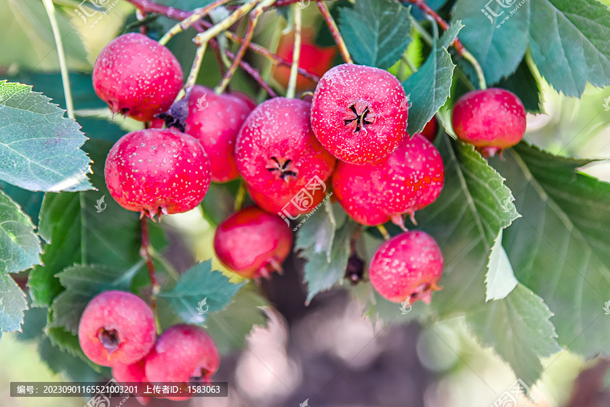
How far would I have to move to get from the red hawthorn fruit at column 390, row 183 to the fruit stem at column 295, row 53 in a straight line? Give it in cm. 3.6cm
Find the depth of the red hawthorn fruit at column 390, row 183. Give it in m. 0.123m
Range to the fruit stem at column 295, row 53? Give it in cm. 13.0cm
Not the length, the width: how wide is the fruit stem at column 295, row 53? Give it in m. 0.002m
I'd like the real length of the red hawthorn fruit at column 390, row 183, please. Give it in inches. 0.9in
